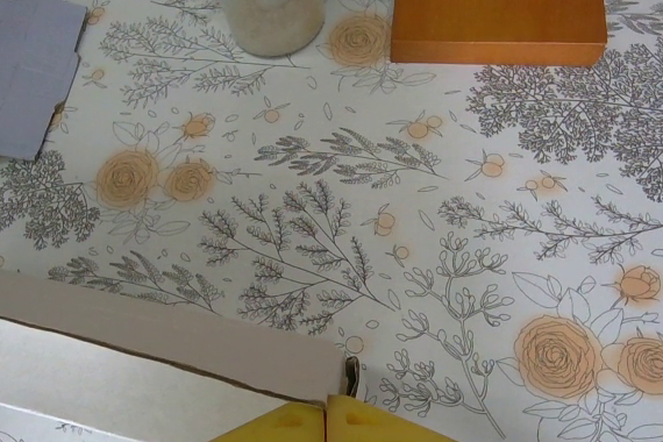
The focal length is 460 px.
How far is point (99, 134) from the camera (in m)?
0.294
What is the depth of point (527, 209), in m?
0.242
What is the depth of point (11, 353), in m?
0.102
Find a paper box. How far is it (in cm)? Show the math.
Position in the image: (166, 376)
Endpoints: (124, 435), (154, 304)
Apparent span = sqrt((154 - 124)**2 + (435 - 304)**2) = 134 px
Real span ~ 3.0 cm
Depth = focal length * real span / apparent span = 460 * 3.0 / 134 = 10.3 cm
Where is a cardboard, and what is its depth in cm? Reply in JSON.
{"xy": [11, 38], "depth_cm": 31.9}
